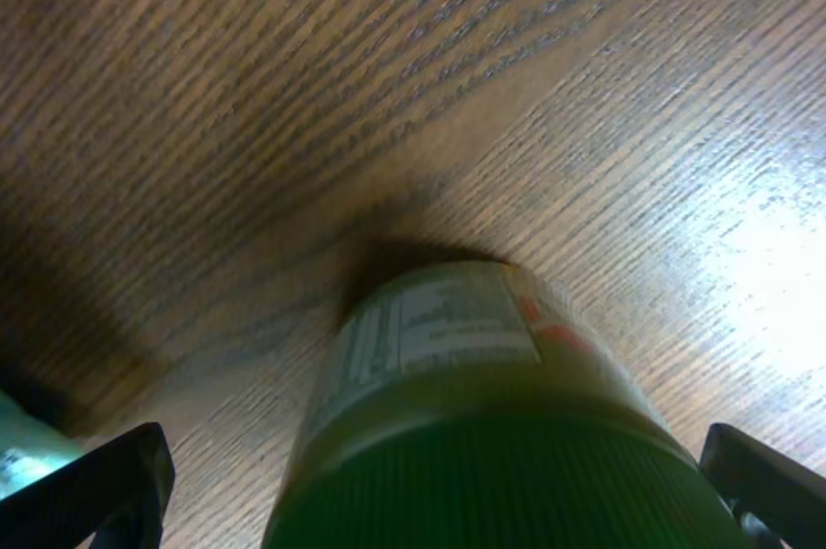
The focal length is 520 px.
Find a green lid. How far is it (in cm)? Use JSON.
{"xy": [491, 479], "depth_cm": 5.2}
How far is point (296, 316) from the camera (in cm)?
12.1
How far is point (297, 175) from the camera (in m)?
0.111
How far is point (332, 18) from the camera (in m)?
0.102
